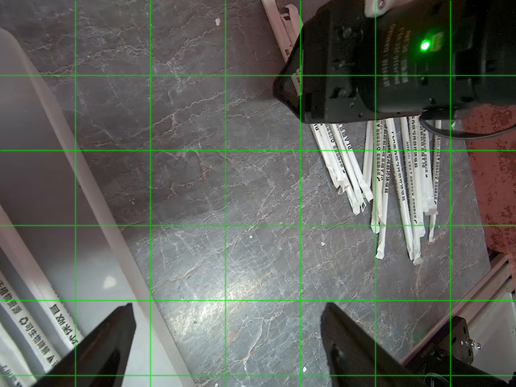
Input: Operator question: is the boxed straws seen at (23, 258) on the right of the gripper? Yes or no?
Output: no
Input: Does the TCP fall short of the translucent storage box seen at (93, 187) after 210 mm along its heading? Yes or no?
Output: no
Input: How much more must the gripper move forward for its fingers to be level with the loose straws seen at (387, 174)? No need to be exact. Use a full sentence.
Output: Measured along the approach axis, the fingertips are short of the loose straws seen at (387, 174) by 216 mm.
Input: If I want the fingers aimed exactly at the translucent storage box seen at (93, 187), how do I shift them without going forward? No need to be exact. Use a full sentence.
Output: For a straight-on approach to the translucent storage box seen at (93, 187), shift the end effector 100 mm to the left and 17 mm up.
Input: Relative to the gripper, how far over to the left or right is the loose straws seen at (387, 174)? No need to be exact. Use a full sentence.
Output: The left-right offset of the loose straws seen at (387, 174) with respect to the end effector is 224 mm to the right.
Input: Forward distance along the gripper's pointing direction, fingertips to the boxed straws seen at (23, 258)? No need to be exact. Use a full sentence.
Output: The remaining forward travel before the fingers are even with the boxed straws seen at (23, 258) is 47 mm.
